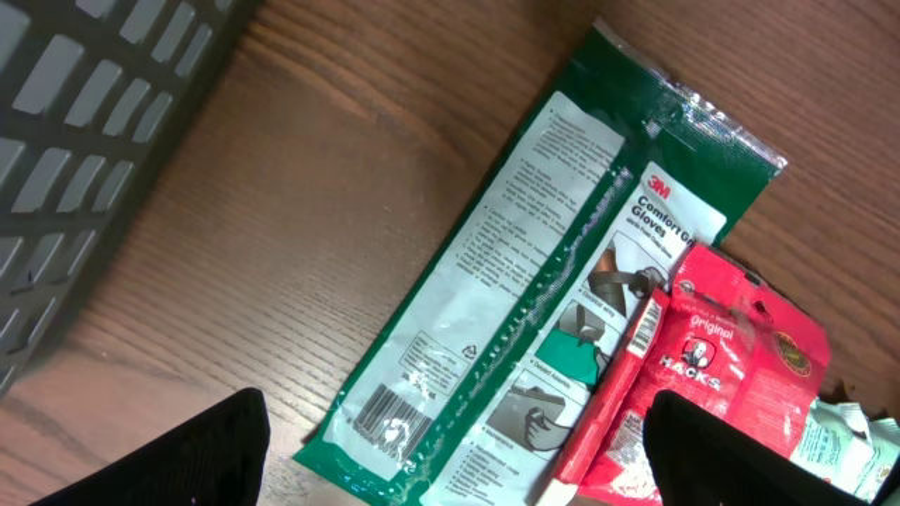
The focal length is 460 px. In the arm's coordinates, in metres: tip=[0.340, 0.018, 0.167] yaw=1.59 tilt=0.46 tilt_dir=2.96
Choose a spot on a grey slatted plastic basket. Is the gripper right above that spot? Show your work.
Grey slatted plastic basket: pixel (110, 62)
Where the gripper would land: (423, 310)
Gap right in the image: about -0.114 m
Gap up in the image: about 0.099 m
Image right, in the arm's axes = (cos(yaw), sin(yaw)) = (cos(1.59), sin(1.59)) = (-0.019, 1.000)
Image up, in the arm's axes = (-sin(yaw), cos(yaw)) = (-1.000, -0.019)
Move = gap right * image right + gap up * image up = -0.114 * (-0.019, 1.000) + 0.099 * (-1.000, -0.019) = (-0.097, -0.116) m
New position = tip + move = (0.340, 0.018) + (-0.097, -0.116) = (0.243, -0.098) m
Length of the move = sqrt((-0.097)^2 + (-0.116)^2) = 0.151 m
Lined up (within 0.02 m)? 0.151 >= 0.02, so no
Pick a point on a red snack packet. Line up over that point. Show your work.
Red snack packet: pixel (738, 356)
Where the gripper would land: (423, 310)
Gap right in the image: about 0.172 m
Gap up in the image: about -0.021 m
Image right, in the arm's axes = (cos(yaw), sin(yaw)) = (cos(1.59), sin(1.59)) = (-0.019, 1.000)
Image up, in the arm's axes = (-sin(yaw), cos(yaw)) = (-1.000, -0.019)
Move = gap right * image right + gap up * image up = 0.172 * (-0.019, 1.000) + (-0.021) * (-1.000, -0.019) = (0.018, 0.172) m
New position = tip + move = (0.340, 0.018) + (0.018, 0.172) = (0.358, 0.190) m
Length of the move = sqrt(0.018^2 + 0.172^2) = 0.173 m
Lined up before moving (within 0.02 m)? 0.173 >= 0.02, so no
